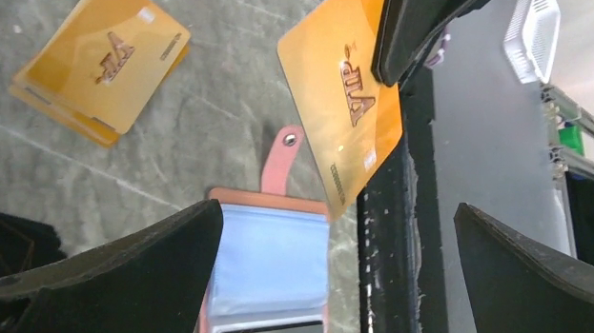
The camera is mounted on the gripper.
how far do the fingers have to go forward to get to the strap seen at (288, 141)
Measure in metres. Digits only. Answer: 0.122
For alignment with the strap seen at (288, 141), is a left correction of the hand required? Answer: Yes.
